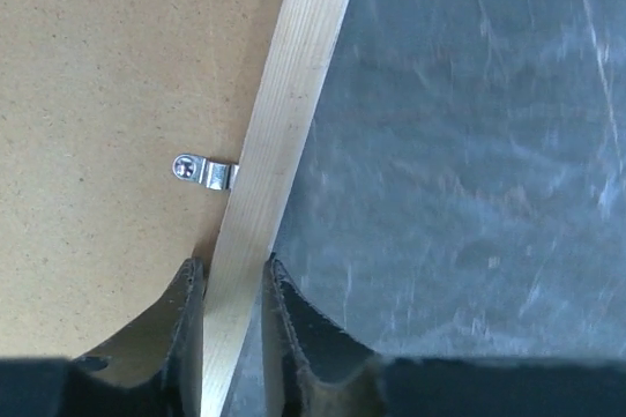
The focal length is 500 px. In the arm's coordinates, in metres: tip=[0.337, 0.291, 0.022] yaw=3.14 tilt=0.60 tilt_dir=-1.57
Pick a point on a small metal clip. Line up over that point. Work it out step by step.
Small metal clip: pixel (193, 168)
Going straight down, the gripper lands at: (235, 258)
Gap right in the image ≈ -0.013 m
Gap up in the image ≈ 0.029 m
Image right, in the arm's axes = (cos(yaw), sin(yaw)) = (cos(3.14), sin(3.14)) = (-1.000, 0.002)
Image up, in the arm's axes = (-sin(yaw), cos(yaw)) = (-0.002, -1.000)
Move = gap right × image right + gap up × image up = -0.013 × (-1.000, 0.002) + 0.029 × (-0.002, -1.000) = (0.013, -0.029) m
Goal = tip + move = (0.337, 0.291) + (0.013, -0.029) = (0.350, 0.262) m
Distance to move = √(0.013² + (-0.029)²) = 0.032 m
Lined up before the move (within 0.02 m)? 0.032 ≥ 0.02, so no
